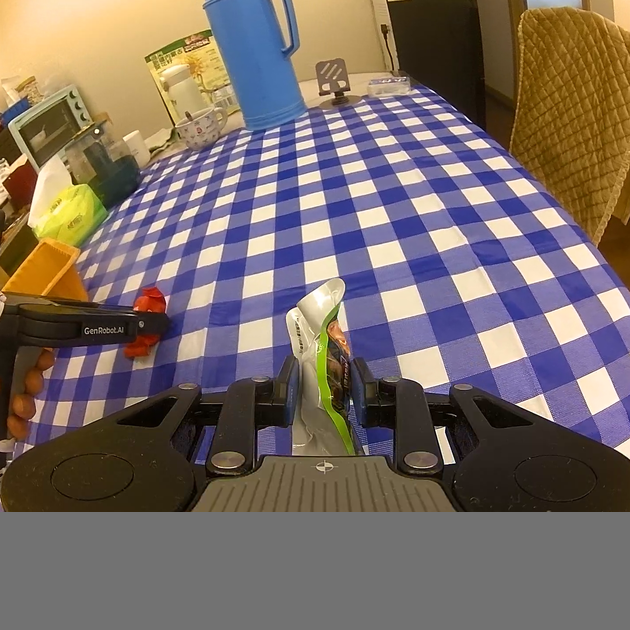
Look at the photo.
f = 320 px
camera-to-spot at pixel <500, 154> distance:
13.8 inches
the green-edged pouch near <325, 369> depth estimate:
4.8 inches
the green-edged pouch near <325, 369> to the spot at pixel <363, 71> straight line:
52.2 inches
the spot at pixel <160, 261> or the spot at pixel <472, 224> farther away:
the spot at pixel <160, 261>
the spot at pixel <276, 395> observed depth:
3.6 inches
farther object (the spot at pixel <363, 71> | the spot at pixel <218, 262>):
the spot at pixel <363, 71>
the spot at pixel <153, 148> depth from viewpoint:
28.8 inches
